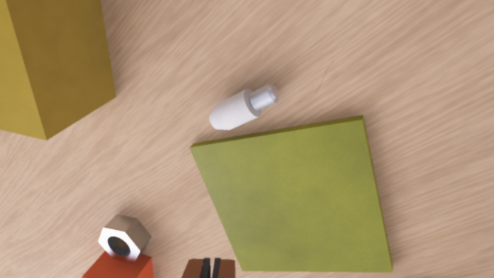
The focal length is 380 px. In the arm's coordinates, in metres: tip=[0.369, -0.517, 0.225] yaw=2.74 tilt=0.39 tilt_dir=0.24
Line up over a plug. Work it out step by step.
Plug: at (243, 107)
Going straight down, the gripper lands at: (309, 89)
Error right in the image ≈ -0.030 m
Error up in the image ≈ -0.008 m
Image right, in the arm's axes = (cos(yaw), sin(yaw)) = (cos(2.74), sin(2.74)) = (-0.920, 0.391)
Image up, in the arm's axes = (-sin(yaw), cos(yaw)) = (-0.391, -0.920)
Move = error right × image right + error up × image up = -0.030 × (-0.920, 0.391) + (-0.008) × (-0.391, -0.920) = (0.031, -0.004) m
New position = tip + move = (0.369, -0.517) + (0.031, -0.004) = (0.400, -0.521) m
Length of the move = √(0.031² + (-0.004)²) = 0.031 m
Lined up before moving (within 0.02 m)? 0.031 ≥ 0.02, so no
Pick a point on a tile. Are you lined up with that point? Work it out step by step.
Tile: at (298, 198)
Going straight down, the gripper lands at: (309, 89)
Error right in the image ≈ 0.001 m
Error up in the image ≈ -0.065 m
Image right, in the arm's axes = (cos(yaw), sin(yaw)) = (cos(2.74), sin(2.74)) = (-0.920, 0.391)
Image up, in the arm's axes = (-sin(yaw), cos(yaw)) = (-0.391, -0.920)
Move = error right × image right + error up × image up = 0.001 × (-0.920, 0.391) + (-0.065) × (-0.391, -0.920) = (0.024, 0.060) m
New position = tip + move = (0.369, -0.517) + (0.024, 0.060) = (0.393, -0.457) m
Length of the move = √(0.024² + 0.060²) = 0.065 m
Lined up (within 0.02 m)? 0.065 ≥ 0.02, so no
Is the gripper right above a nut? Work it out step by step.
Nut: at (127, 232)
Going straight down, the gripper lands at: (309, 89)
Error right in the image ≈ -0.119 m
Error up in the image ≈ -0.121 m
Image right, in the arm's axes = (cos(yaw), sin(yaw)) = (cos(2.74), sin(2.74)) = (-0.920, 0.391)
Image up, in the arm's axes = (-sin(yaw), cos(yaw)) = (-0.391, -0.920)
Move = error right × image right + error up × image up = -0.119 × (-0.920, 0.391) + (-0.121) × (-0.391, -0.920) = (0.157, 0.065) m
New position = tip + move = (0.369, -0.517) + (0.157, 0.065) = (0.526, -0.452) m
Length of the move = √(0.157² + 0.065²) = 0.170 m
Lined up (within 0.02 m)? 0.170 ≥ 0.02, so no
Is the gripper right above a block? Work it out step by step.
Block: at (41, 51)
Going straight down, the gripper lands at: (309, 89)
Error right in the image ≈ -0.118 m
Error up in the image ≈ 0.019 m
Image right, in the arm's axes = (cos(yaw), sin(yaw)) = (cos(2.74), sin(2.74)) = (-0.920, 0.391)
Image up, in the arm's axes = (-sin(yaw), cos(yaw)) = (-0.391, -0.920)
Move = error right × image right + error up × image up = -0.118 × (-0.920, 0.391) + 0.019 × (-0.391, -0.920) = (0.101, -0.064) m
New position = tip + move = (0.369, -0.517) + (0.101, -0.064) = (0.470, -0.581) m
Length of the move = √(0.101² + (-0.064)²) = 0.120 m
Lined up (within 0.02 m)? 0.120 ≥ 0.02, so no
